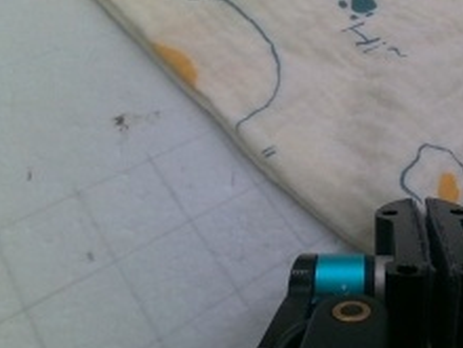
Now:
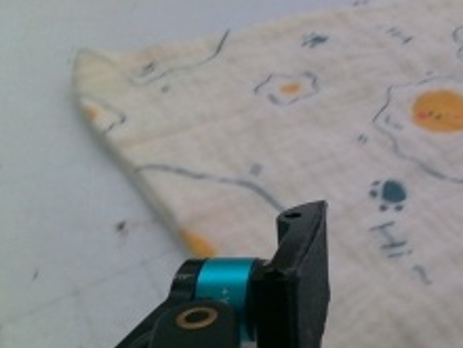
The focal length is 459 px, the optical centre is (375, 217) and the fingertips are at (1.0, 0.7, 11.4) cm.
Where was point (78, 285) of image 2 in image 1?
[79, 186]
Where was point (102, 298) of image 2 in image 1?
[107, 198]
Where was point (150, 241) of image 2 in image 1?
[155, 135]
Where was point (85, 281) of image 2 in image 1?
[86, 181]
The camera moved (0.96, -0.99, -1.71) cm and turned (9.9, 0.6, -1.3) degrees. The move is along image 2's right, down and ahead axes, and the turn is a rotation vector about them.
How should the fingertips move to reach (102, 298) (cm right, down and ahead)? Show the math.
In image 1: (107, 198)
Lens distortion: small
With the camera's turn undone = (107, 198) rotated by (-9.9, -0.6, 1.3) degrees = (98, 272)
Disparity in y = 272 - 298 = -26 px
Pixels from centre = 272 - 217 = 55 px
Depth = (focal length * move down - pixels from centre * move ahead) / disparity = (459 * (-0.99) - 55 * (-1.71)) / (-26) = (-454.41 - (-94.05)) / (-26) = -360.36 / (-26) = 13.9 cm
Right of the camera = (x - centre x) * depth / focal length = (102 - 375) * 13.9 / 459 = -8.3 cm
Down from the camera = (y - centre y) * depth / focal length = (298 - 217) * 13.9 / 459 = 2.5 cm
From the fingertips = (right, down, depth) - fingertips = (-8.3, 2.5, 13.9) - (1.0, 0.7, 11.4) = (-9.3, 1.8, 2.5) cm
Between the fingers? no
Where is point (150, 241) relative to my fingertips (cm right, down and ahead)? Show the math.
In image 1: (155, 135)
Lens distortion: small
With the camera's turn undone = (155, 135) rotated by (-9.9, -0.6, 1.3) degrees = (154, 210)
Disparity in y = 210 - 241 = -31 px
Pixels from centre = 210 - 217 = -7 px
Depth = (focal length * move down - pixels from centre * move ahead) / disparity = (459 * (-0.99) - (-7) * (-1.71)) / (-31) = (-454.41 - 11.97) / (-31) = -466.38 / (-31) = 15.0 cm
Right of the camera = (x - centre x) * depth / focal length = (150 - 375) * 15.0 / 459 = -7.4 cm
Down from the camera = (y - centre y) * depth / focal length = (241 - 217) * 15.0 / 459 = 0.8 cm
From the fingertips = (right, down, depth) - fingertips = (-7.4, 0.8, 15.0) - (1.0, 0.7, 11.4) = (-8.4, 0.1, 3.6) cm
Between the fingers? no
